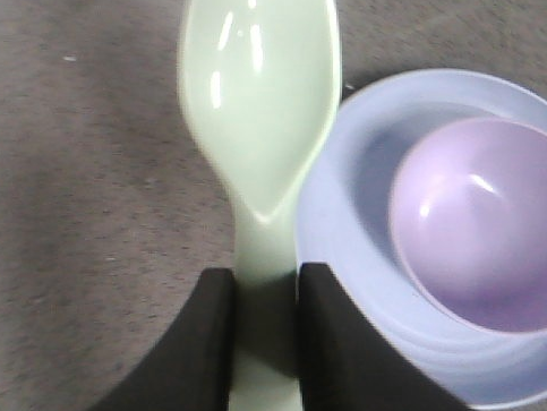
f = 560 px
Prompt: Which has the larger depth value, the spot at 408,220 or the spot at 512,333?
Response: spot at 408,220

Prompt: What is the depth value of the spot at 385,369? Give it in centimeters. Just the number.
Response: 8.1

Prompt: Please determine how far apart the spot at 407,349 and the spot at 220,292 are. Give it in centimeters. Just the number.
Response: 27.9

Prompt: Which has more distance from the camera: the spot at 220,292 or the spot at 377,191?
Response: spot at 377,191

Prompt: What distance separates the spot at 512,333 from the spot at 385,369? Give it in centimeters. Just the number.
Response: 26.0

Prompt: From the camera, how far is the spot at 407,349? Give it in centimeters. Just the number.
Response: 35.7

